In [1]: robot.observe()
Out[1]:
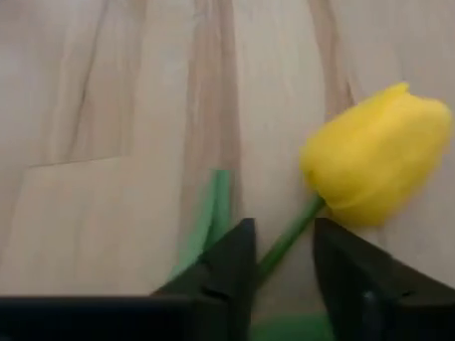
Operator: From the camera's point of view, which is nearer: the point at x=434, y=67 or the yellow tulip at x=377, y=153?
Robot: the yellow tulip at x=377, y=153
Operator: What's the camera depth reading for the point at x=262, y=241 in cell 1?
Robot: 9.4cm
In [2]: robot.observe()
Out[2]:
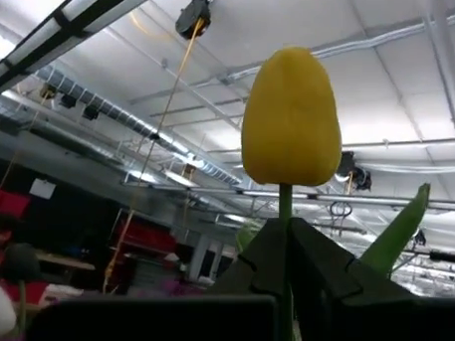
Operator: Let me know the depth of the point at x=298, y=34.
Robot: 250.0cm
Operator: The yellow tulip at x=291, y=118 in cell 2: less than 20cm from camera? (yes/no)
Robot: yes
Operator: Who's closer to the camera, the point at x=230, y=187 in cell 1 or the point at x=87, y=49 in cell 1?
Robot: the point at x=230, y=187 in cell 1
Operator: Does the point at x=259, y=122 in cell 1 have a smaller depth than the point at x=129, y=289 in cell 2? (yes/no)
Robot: yes
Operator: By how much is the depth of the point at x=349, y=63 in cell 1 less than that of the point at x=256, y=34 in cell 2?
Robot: 249.9cm
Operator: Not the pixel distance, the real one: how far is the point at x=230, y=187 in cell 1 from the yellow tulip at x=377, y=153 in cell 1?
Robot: 4.5cm
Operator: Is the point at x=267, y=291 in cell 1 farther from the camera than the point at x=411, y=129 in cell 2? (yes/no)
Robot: no
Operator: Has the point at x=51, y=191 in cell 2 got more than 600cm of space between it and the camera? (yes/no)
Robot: no
